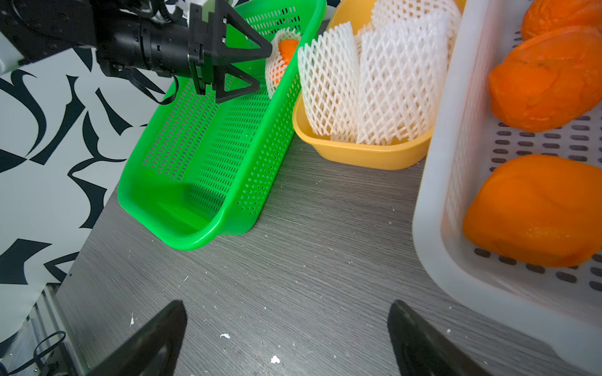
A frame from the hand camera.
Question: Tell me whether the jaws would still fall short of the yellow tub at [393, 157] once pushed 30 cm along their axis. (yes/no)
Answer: No

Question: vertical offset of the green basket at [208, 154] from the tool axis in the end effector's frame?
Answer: It's 4.1 cm down.

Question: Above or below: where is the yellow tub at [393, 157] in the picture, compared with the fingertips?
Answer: In the picture, the yellow tub at [393, 157] is above the fingertips.

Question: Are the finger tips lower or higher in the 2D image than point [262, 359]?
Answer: In the 2D image, the finger tips appear higher than point [262, 359].

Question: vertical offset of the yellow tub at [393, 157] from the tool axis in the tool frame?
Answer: It's 2.3 cm up in the gripper's frame.

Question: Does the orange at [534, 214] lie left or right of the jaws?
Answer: Right, that's it.

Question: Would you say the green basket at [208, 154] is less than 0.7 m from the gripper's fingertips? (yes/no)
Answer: Yes

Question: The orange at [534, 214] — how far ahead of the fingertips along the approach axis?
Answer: I'd say 4.8 cm.

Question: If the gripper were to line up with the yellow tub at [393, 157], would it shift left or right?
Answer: Should be right.

